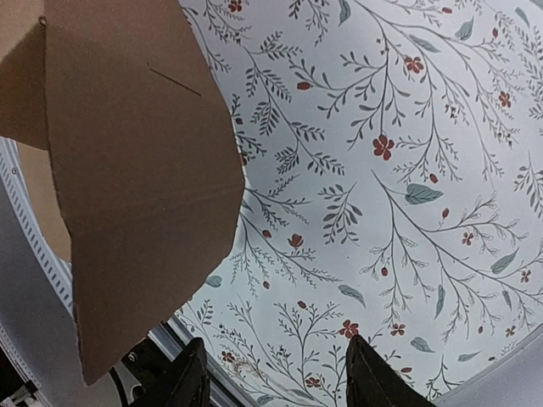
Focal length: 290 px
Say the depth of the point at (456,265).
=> 213 mm
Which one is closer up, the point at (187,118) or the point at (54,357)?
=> The point at (187,118)
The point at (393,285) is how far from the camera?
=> 228 mm
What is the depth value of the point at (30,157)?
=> 290 mm
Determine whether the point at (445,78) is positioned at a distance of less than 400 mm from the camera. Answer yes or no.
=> Yes
